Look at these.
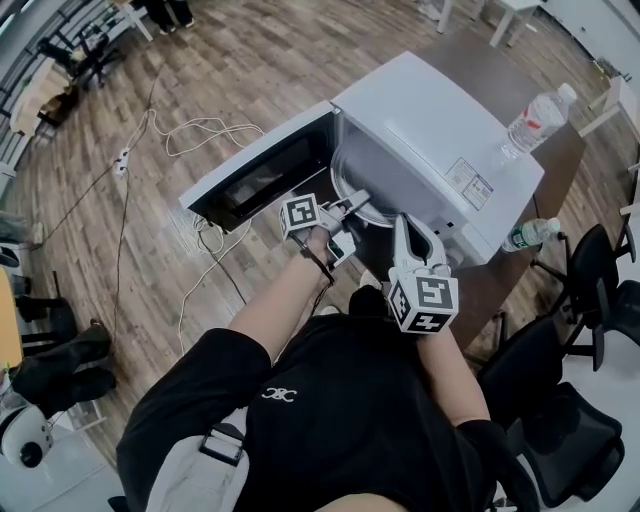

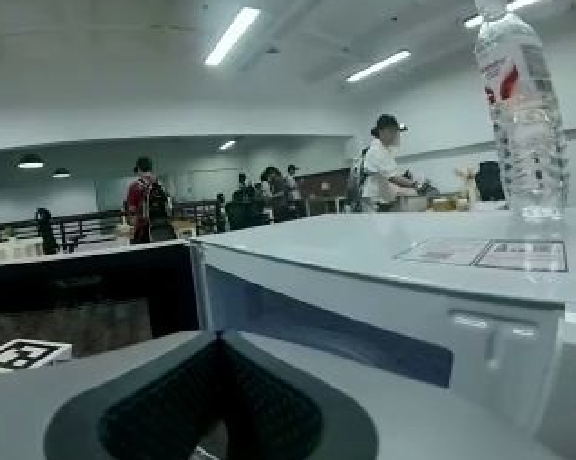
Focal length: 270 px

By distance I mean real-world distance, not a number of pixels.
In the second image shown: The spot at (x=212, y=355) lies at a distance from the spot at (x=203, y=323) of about 27.3 centimetres.
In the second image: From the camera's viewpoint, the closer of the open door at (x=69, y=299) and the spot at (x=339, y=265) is the spot at (x=339, y=265).
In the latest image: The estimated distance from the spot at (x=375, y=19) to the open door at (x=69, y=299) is 497.2 centimetres.
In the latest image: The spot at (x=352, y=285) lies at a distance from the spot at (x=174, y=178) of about 477.7 centimetres.
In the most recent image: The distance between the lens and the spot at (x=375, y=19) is 357.6 centimetres.
